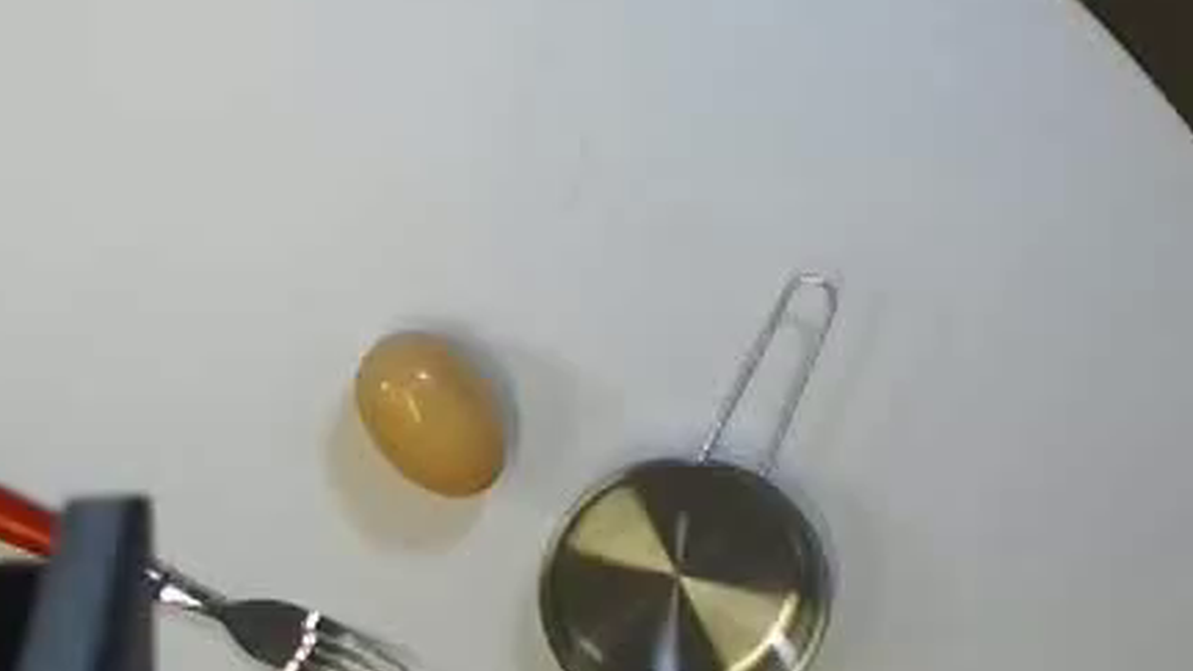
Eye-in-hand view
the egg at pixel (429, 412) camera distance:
67.5 centimetres
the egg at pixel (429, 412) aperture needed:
6.1 centimetres
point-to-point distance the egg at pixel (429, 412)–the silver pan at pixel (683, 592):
11.1 centimetres
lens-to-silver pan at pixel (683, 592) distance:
69.8 centimetres
